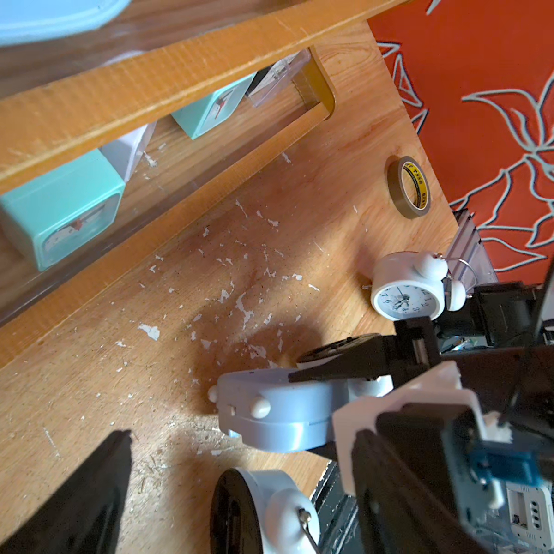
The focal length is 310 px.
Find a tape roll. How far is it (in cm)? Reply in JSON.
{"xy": [408, 188], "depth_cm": 54.2}
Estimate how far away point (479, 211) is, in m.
0.68
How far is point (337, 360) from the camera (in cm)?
22.8
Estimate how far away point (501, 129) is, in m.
0.59
